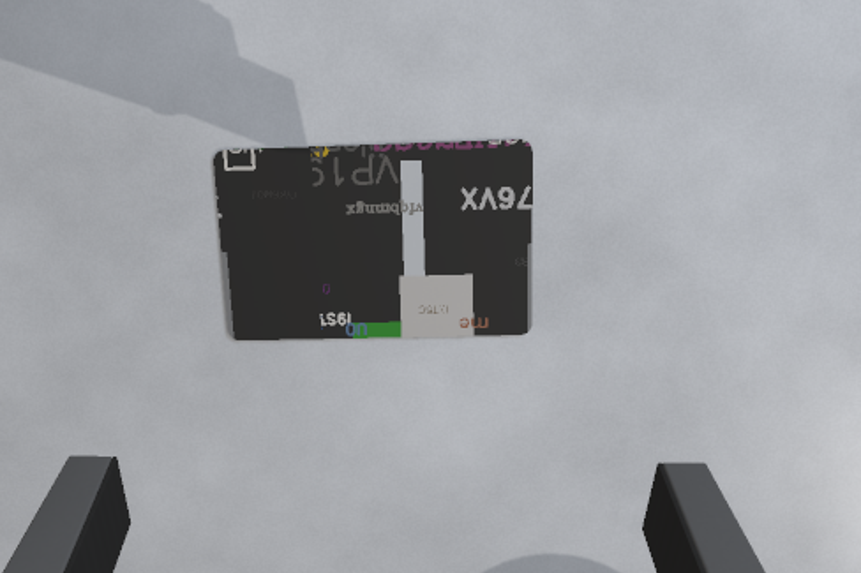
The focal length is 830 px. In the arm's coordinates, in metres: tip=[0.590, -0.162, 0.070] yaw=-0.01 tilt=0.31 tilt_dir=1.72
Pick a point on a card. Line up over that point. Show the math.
Card: pixel (376, 240)
Where the gripper would land: (405, 330)
Error right in the image ≈ -0.008 m
Error up in the image ≈ 0.026 m
Image right, in the arm's axes = (cos(yaw), sin(yaw)) = (cos(-0.01), sin(-0.01)) = (1.000, -0.010)
Image up, in the arm's axes = (-sin(yaw), cos(yaw)) = (0.010, 1.000)
Move = error right · image right + error up · image up = -0.008 · (1.000, -0.010) + 0.026 · (0.010, 1.000) = (-0.008, 0.026) m
Goal = tip + move = (0.590, -0.162) + (-0.008, 0.026) = (0.582, -0.136) m
Distance to move = √((-0.008)² + 0.026²) = 0.027 m
Lined up to begin with (within 0.02 m)? 0.027 ≥ 0.02, so no
